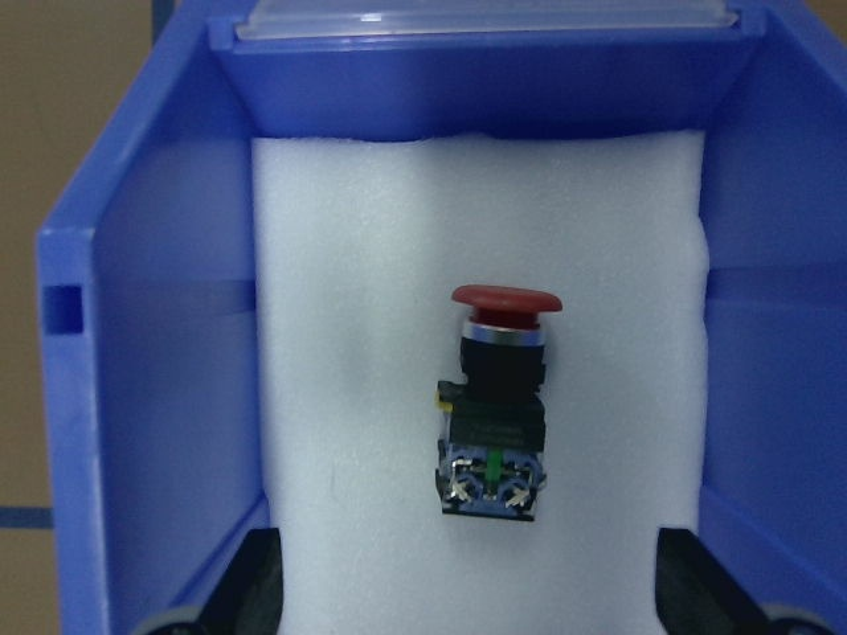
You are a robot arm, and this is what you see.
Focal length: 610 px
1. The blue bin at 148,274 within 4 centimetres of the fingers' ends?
no
